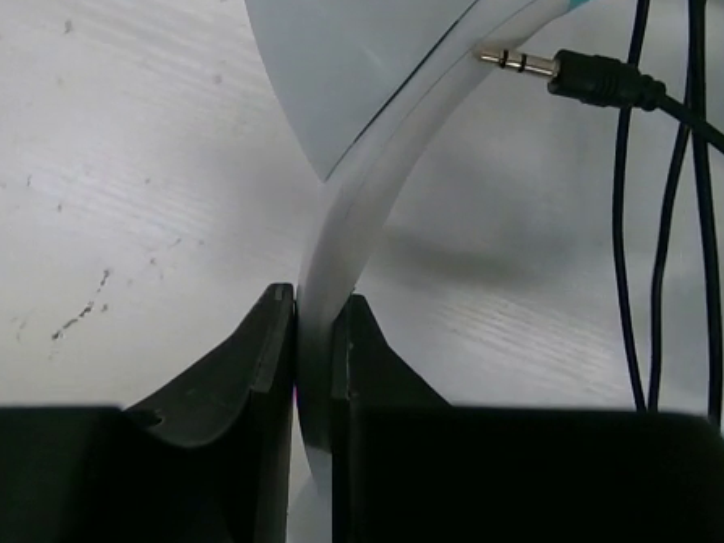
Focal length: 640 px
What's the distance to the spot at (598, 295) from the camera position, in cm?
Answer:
24.8 cm
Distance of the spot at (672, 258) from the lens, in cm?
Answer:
24.3 cm
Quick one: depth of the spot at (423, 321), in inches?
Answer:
9.9 in
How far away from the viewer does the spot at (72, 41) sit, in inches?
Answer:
8.0 in
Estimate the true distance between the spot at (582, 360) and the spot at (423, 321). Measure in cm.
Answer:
6.7 cm
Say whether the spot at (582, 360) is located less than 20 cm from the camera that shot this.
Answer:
No
